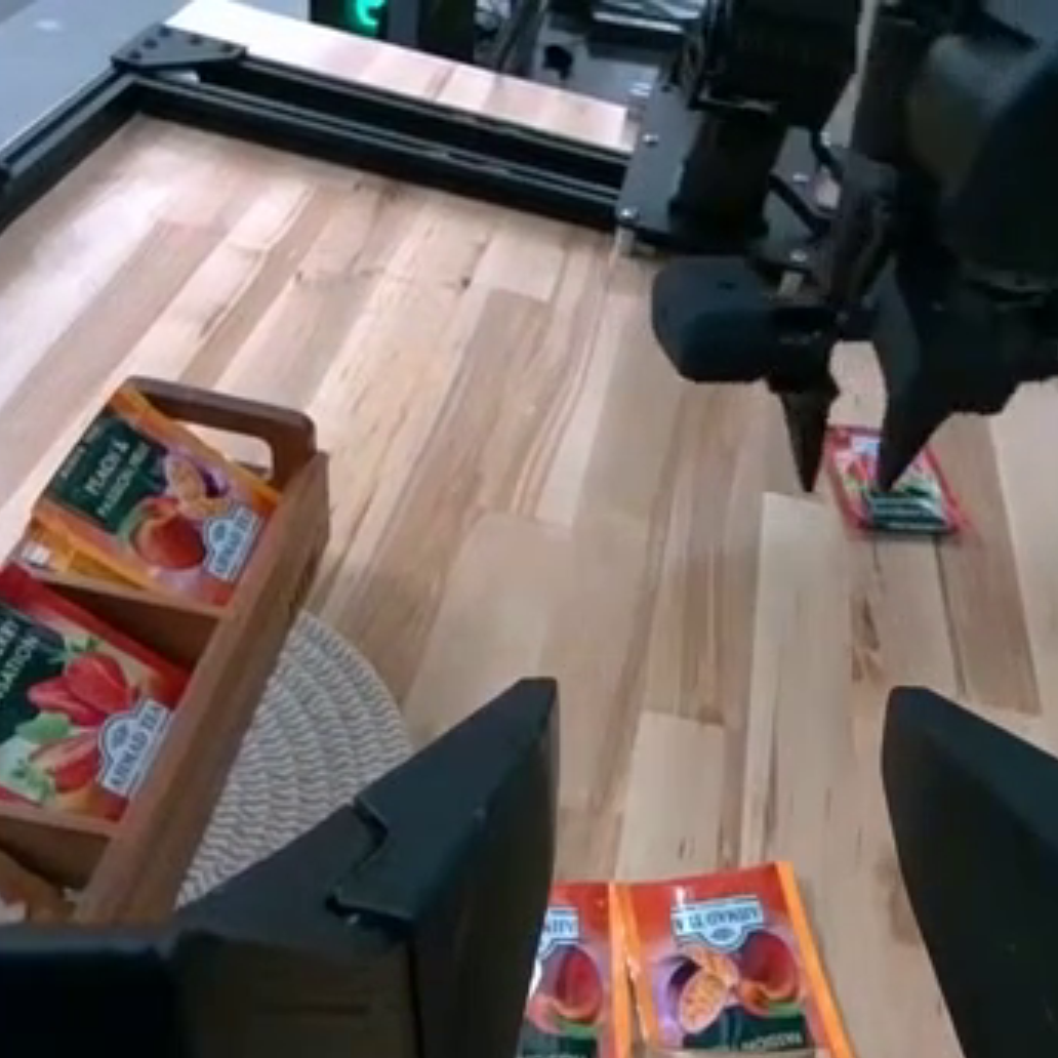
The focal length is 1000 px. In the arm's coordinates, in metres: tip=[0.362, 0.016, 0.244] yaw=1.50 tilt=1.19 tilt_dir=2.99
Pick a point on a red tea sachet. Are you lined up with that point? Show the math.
Red tea sachet: pixel (730, 988)
Where the gripper would land if lowered straight down: below the image
Offset right in the image: about 0.060 m
Offset up in the image: about 0.078 m
Image right, in the arm's axes = (cos(yaw), sin(yaw)) = (cos(1.50), sin(1.50)) = (0.071, 0.997)
Image up, in the arm's axes = (-sin(yaw), cos(yaw)) = (-0.997, 0.071)
Move = offset right * image right + offset up * image up = 0.060 * (0.071, 0.997) + 0.078 * (-0.997, 0.071) = (-0.074, 0.065) m
Goal = tip + move = (0.362, 0.016) + (-0.074, 0.065) = (0.288, 0.081) m
Distance to move = sqrt((-0.074)^2 + 0.065^2) = 0.098 m
Lined up (within 0.02 m)? 0.098 >= 0.02, so no
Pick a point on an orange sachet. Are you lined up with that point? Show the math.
Orange sachet: pixel (149, 509)
Where the gripper would land if lowered straight down: below the image
Offset right in the image: about -0.154 m
Offset up in the image: about 0.192 m
Image right, in the arm's axes = (cos(yaw), sin(yaw)) = (cos(1.50), sin(1.50)) = (0.071, 0.997)
Image up, in the arm's axes = (-sin(yaw), cos(yaw)) = (-0.997, 0.071)
Move = offset right * image right + offset up * image up = -0.154 * (0.071, 0.997) + 0.192 * (-0.997, 0.071) = (-0.202, -0.140) m
Goal = tip + move = (0.362, 0.016) + (-0.202, -0.140) = (0.160, -0.124) m
Distance to move = sqrt((-0.202)^2 + (-0.140)^2) = 0.246 m
Lined up (within 0.02 m)? 0.246 >= 0.02, so no
